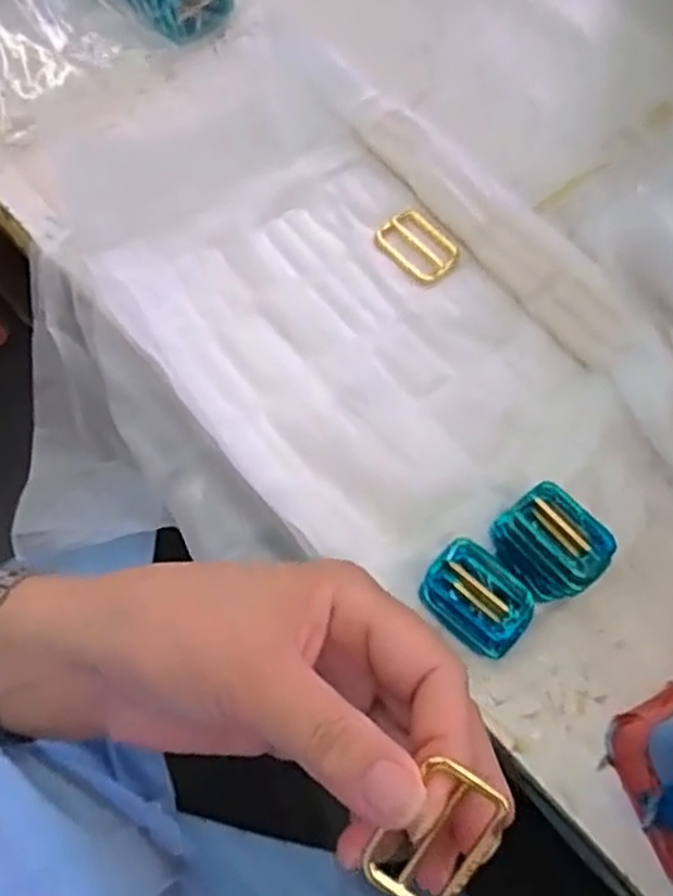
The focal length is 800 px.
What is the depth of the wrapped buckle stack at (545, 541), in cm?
36.0
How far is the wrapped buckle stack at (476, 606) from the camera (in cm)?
35.7
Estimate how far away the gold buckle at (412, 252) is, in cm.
44.3
